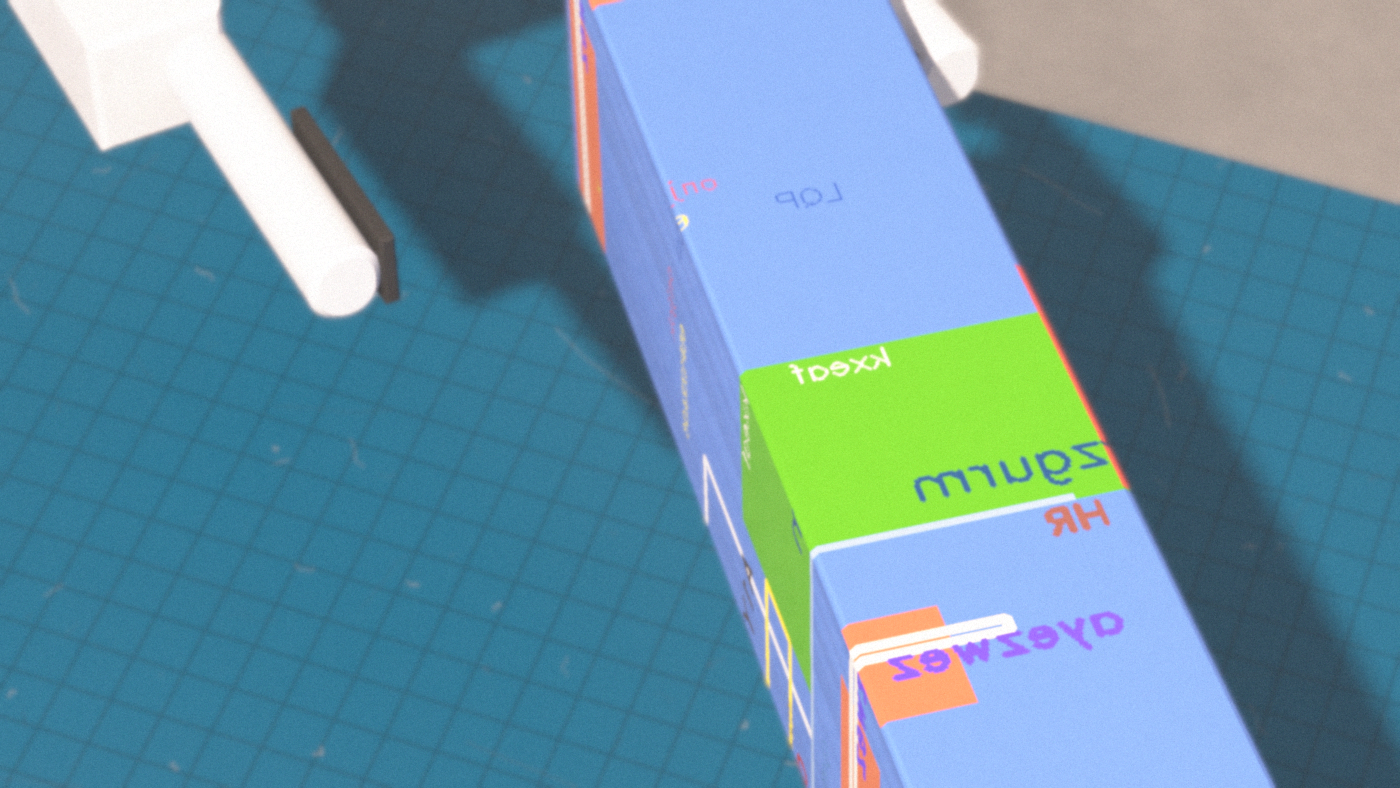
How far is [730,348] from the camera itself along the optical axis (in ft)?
1.649

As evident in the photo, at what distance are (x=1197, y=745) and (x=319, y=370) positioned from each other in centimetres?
38.1

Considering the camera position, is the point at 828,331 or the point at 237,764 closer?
the point at 828,331

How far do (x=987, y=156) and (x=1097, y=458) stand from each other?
1.191 ft

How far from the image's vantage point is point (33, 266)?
822 mm

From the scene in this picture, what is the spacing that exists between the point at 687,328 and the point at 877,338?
0.036 metres

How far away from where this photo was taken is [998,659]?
0.462 m

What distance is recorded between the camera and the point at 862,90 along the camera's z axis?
1.765 ft

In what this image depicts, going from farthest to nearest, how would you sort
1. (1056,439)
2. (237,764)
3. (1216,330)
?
(1216,330), (237,764), (1056,439)

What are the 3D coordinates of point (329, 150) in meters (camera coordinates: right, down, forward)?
(-0.052, -0.034, 0.558)

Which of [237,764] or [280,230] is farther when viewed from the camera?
[237,764]

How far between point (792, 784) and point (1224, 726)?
0.980 ft

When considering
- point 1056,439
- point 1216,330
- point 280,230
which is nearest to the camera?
point 1056,439

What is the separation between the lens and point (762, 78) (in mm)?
540

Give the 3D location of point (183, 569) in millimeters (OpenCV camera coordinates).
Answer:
(-100, 34, 776)

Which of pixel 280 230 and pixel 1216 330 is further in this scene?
pixel 1216 330

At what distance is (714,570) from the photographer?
0.778 metres

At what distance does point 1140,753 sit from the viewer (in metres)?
0.452

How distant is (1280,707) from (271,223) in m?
0.280

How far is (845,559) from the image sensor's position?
0.475m

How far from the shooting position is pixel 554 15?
34.13 inches

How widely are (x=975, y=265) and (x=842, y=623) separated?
0.211 ft

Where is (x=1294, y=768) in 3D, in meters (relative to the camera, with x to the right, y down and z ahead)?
(0.111, 0.070, 0.752)
